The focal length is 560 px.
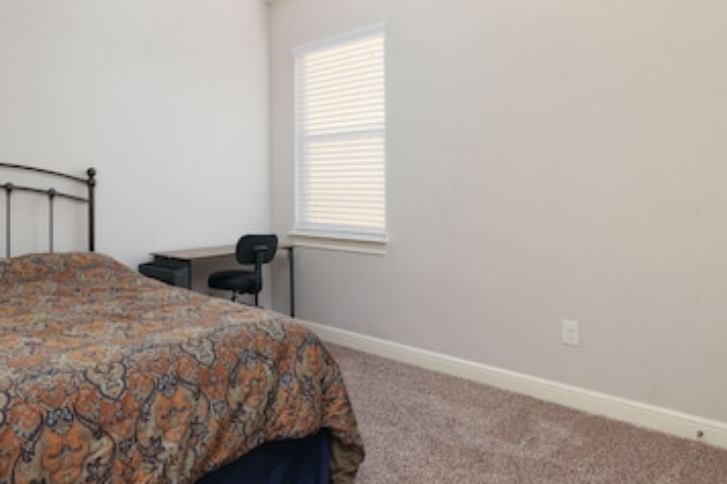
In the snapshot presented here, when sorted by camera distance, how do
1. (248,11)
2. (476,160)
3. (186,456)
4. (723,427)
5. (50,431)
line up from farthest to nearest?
1. (248,11)
2. (476,160)
3. (723,427)
4. (186,456)
5. (50,431)

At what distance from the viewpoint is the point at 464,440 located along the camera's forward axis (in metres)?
2.72

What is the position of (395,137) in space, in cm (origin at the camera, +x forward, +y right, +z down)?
(372, 19, -70)

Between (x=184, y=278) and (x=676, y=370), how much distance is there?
2.67m

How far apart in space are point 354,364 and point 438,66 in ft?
6.41

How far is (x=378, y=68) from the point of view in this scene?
3.80 meters

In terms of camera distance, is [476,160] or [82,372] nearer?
[82,372]

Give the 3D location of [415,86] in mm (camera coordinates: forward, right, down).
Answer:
(3581, 318, -1003)

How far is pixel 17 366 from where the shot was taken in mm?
1450

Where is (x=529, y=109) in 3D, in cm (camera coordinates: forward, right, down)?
(313, 88, -73)

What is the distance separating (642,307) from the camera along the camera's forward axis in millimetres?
2900

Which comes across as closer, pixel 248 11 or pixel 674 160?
pixel 674 160

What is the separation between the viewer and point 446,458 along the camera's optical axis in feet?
8.32

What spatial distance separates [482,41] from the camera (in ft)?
10.7

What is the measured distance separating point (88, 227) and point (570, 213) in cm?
279

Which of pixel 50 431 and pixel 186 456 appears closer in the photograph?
pixel 50 431

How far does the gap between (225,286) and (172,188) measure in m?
0.82

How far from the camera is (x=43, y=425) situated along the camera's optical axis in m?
1.33

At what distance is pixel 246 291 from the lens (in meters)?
3.71

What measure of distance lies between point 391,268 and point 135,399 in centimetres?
247

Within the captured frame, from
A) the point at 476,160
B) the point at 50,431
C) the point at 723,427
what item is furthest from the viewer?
the point at 476,160

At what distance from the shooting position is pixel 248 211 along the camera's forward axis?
4.41 metres

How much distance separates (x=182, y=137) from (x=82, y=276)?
4.61 ft
